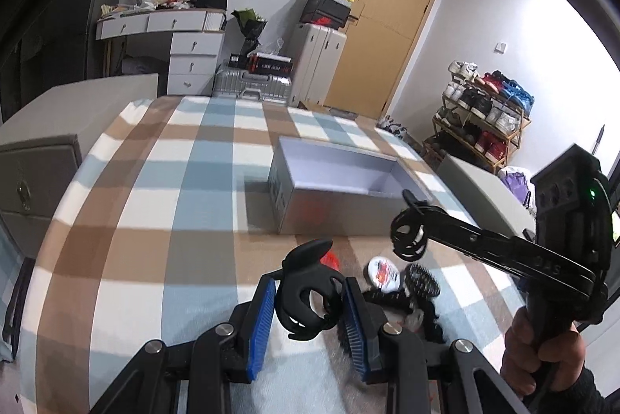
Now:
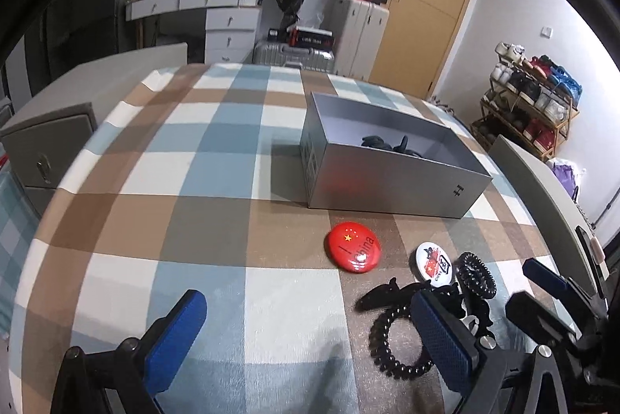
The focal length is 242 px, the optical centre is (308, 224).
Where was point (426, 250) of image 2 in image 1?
[377, 263]
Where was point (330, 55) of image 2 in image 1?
[288, 81]
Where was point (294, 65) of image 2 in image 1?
[253, 92]
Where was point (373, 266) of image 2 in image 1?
hidden
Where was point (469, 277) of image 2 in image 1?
[414, 283]
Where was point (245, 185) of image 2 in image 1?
[227, 219]
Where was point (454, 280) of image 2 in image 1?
[401, 286]
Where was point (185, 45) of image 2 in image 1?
[156, 75]
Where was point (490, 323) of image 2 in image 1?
[437, 317]
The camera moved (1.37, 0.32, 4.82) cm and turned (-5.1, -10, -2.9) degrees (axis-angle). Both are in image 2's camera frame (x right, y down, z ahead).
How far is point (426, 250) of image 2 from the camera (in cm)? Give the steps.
Same point in image 1: (377, 263)
Lens distortion: too large to triangulate
Depth ≈ 18.6 cm
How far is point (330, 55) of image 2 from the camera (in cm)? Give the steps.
Same point in image 1: (288, 81)
Lens distortion: too large to triangulate
Depth ≈ 116.3 cm
